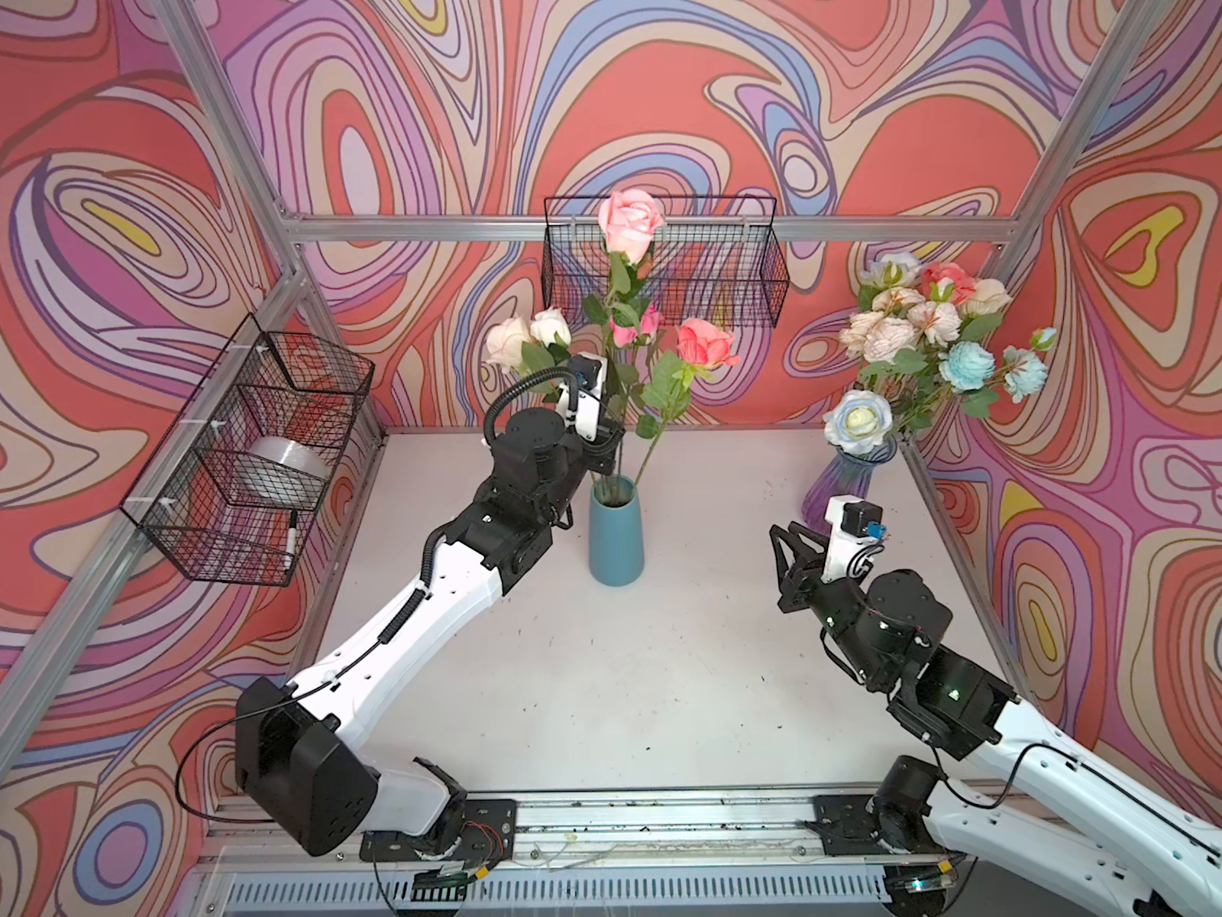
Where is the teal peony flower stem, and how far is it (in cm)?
(968, 367), 79.6 cm
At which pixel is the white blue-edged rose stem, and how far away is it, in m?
(861, 419), 0.720 m
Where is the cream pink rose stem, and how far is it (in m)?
(981, 307), 0.832 m
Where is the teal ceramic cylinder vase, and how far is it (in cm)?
(616, 558), 99.1 cm
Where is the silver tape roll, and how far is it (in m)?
(299, 473), 0.716 m
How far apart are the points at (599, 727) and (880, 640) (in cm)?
48.5
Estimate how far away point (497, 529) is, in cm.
53.7
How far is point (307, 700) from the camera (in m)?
0.414
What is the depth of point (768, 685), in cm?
87.9
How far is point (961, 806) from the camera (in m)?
0.625
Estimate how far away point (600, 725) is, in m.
0.849
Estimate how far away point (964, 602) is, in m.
0.981
